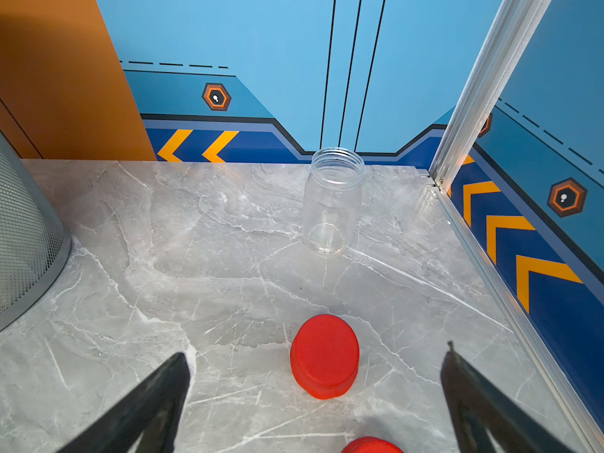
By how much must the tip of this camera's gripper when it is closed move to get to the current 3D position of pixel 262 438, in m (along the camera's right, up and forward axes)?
(-0.040, -0.127, 0.136)

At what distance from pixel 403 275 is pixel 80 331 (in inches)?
15.18

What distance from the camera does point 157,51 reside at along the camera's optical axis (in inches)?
15.39

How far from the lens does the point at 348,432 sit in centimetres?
23.6

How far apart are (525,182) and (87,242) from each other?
0.635m

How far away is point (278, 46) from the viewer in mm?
391

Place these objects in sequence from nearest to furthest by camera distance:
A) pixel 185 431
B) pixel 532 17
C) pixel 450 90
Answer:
pixel 185 431, pixel 532 17, pixel 450 90

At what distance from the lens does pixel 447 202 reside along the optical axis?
52.2cm

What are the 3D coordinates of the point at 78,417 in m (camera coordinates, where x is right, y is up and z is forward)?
(-0.197, -0.158, 0.239)

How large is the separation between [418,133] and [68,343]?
0.601 meters

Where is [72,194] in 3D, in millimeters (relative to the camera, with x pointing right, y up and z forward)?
(-363, 48, 423)

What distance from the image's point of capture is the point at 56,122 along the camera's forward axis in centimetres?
45.6

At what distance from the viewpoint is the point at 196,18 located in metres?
0.365

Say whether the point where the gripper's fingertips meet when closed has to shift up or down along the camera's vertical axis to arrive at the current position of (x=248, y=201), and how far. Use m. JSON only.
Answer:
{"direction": "up", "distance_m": 0.088}

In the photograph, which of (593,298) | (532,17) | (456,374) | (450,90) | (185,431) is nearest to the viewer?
(456,374)

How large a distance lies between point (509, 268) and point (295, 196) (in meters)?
0.369

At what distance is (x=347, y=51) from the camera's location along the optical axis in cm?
39.8

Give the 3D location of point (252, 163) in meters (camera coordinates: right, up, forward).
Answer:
(-0.095, 0.116, 0.503)

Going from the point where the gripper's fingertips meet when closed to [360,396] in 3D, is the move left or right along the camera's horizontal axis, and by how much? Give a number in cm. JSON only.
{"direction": "right", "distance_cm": 5.4}

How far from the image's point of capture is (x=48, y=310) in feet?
0.988

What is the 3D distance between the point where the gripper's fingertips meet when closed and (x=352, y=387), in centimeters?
19.9

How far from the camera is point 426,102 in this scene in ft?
1.500

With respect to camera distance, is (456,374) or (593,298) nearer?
(456,374)

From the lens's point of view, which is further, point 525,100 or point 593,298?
point 525,100

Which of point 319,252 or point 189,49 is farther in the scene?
point 189,49

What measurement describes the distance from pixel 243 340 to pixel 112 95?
0.426 metres

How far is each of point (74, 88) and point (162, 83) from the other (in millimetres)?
137
